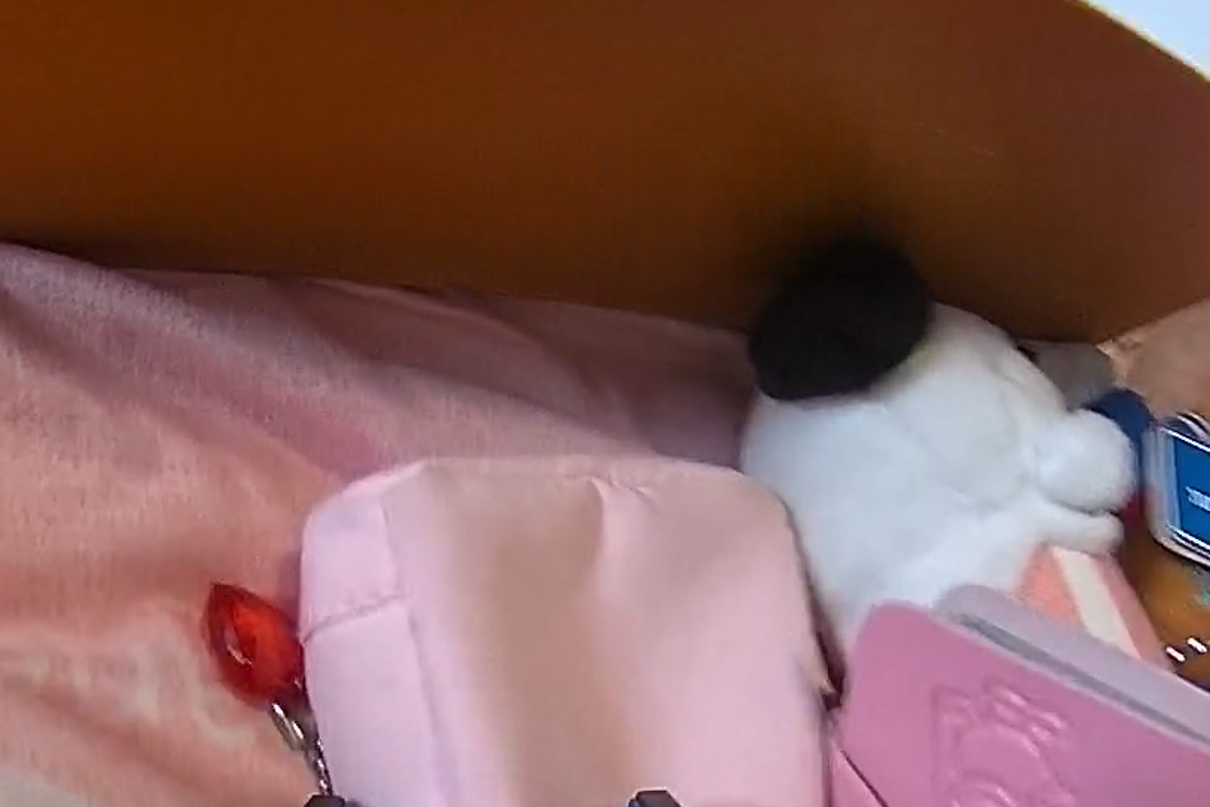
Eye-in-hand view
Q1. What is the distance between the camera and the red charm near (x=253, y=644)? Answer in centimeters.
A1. 16.5

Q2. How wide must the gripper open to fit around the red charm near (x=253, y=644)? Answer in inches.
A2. 0.6

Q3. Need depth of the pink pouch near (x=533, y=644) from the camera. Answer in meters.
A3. 0.159

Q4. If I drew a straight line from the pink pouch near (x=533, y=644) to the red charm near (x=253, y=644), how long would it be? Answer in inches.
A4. 1.7

